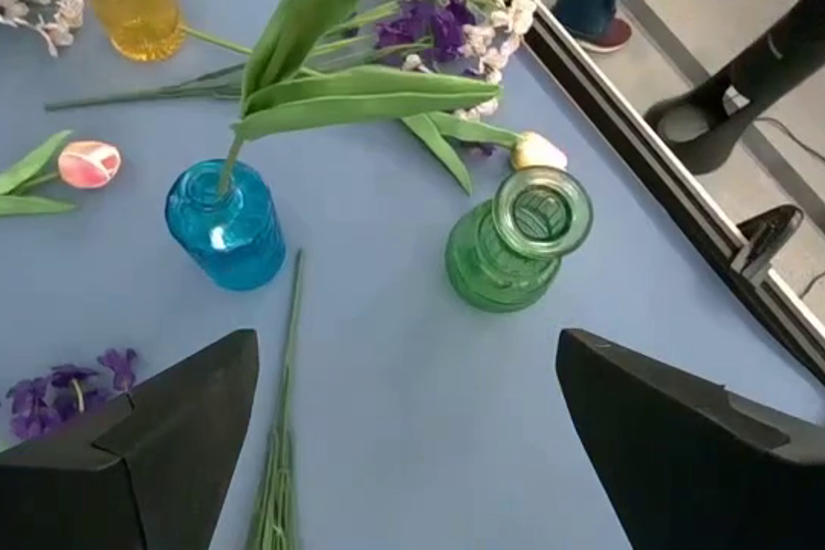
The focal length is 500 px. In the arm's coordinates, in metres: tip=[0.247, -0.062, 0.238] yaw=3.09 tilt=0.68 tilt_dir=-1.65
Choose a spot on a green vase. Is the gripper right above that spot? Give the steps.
Green vase: pixel (520, 239)
Where the gripper would land: (382, 410)
Gap right in the image ≈ 0.065 m
Gap up in the image ≈ 0.077 m
Image right, in the arm's axes = (cos(yaw), sin(yaw)) = (cos(3.09), sin(3.09)) = (-0.999, 0.052)
Image up, in the arm's axes = (-sin(yaw), cos(yaw)) = (-0.052, -0.999)
Move = gap right × image right + gap up × image up = 0.065 × (-0.999, 0.052) + 0.077 × (-0.052, -0.999) = (-0.069, -0.074) m
Target = tip + move = (0.247, -0.062) + (-0.069, -0.074) = (0.178, -0.136) m
Distance to move = √((-0.069)² + (-0.074)²) = 0.101 m
Lined up (within 0.02 m)? 0.101 ≥ 0.02, so no
